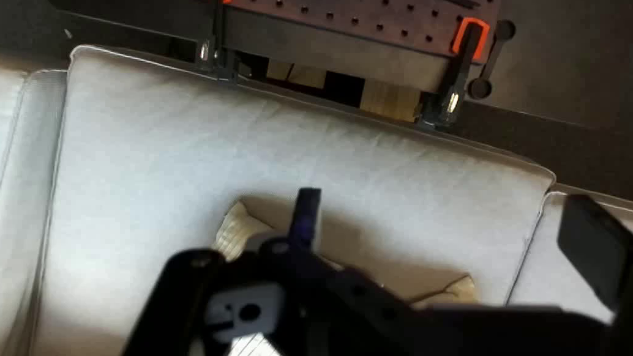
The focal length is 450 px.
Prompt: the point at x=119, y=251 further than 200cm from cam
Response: No.

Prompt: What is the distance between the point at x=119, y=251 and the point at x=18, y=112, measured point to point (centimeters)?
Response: About 28.0cm.

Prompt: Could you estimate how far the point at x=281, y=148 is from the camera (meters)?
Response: About 0.809m.

